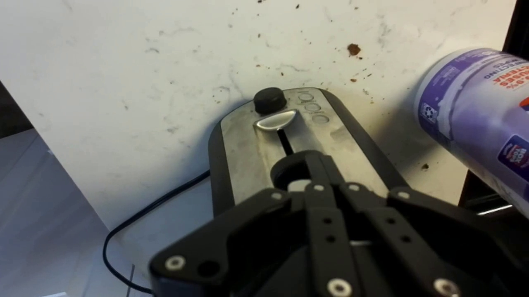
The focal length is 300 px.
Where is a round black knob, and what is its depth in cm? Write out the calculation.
Pixel: (269, 98)
Opposite edges: (254, 105), (284, 95)
Apparent size = sqrt((284 - 254)^2 + (105 - 95)^2) = 32 px
True size: about 2.7 cm
Distance = focal length * true size / apparent size = 300 * 2.7 / 32 = 25.3 cm
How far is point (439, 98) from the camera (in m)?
0.30
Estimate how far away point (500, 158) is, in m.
0.24
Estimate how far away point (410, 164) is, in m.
0.40
